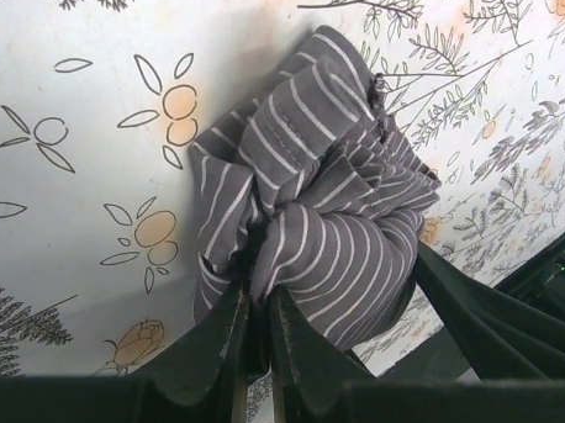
[INFO] distance from the underwear at (334,218) to the point at (544,157): 219 millimetres
[INFO] the underwear at (334,218) z distance from camera: 143 millimetres
[INFO] the point at (464,33) / the point at (315,228) distance: 103 millimetres
